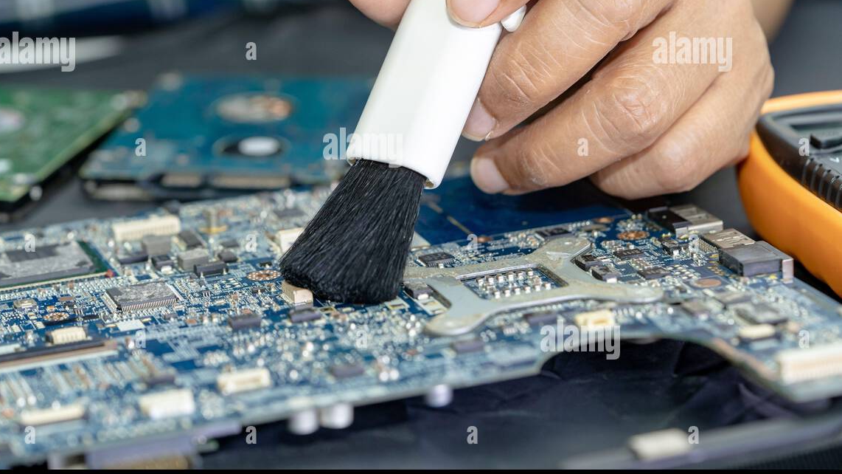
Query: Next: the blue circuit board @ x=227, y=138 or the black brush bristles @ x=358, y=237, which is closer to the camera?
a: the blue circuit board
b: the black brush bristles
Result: b
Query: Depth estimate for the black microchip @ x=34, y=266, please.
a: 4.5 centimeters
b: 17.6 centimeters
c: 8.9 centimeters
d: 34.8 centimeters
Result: d
